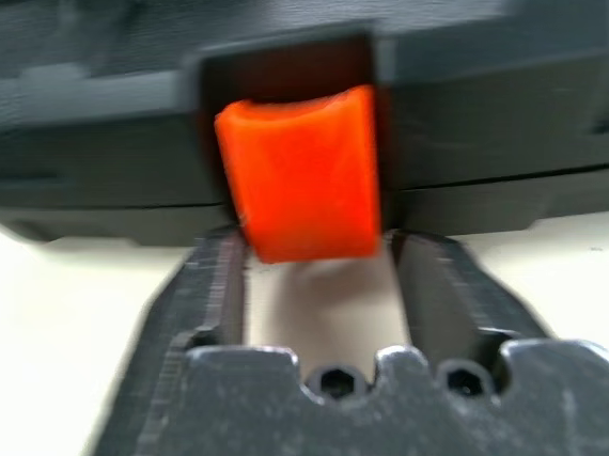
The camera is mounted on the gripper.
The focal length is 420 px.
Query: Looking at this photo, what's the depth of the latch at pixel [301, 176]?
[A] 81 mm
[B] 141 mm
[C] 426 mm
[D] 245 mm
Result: [A]
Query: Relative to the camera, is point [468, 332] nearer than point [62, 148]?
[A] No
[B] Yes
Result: [B]
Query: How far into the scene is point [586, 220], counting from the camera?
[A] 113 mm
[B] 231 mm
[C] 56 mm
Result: [A]
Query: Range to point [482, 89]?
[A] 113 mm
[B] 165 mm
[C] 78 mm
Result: [C]
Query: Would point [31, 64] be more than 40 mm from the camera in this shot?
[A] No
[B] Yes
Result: [B]
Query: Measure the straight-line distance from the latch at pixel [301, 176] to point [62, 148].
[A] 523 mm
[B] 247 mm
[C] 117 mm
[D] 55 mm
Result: [D]
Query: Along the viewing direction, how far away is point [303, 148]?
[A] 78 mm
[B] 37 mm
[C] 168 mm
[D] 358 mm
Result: [A]
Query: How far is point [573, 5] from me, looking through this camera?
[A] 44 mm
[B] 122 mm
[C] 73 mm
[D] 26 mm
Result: [C]
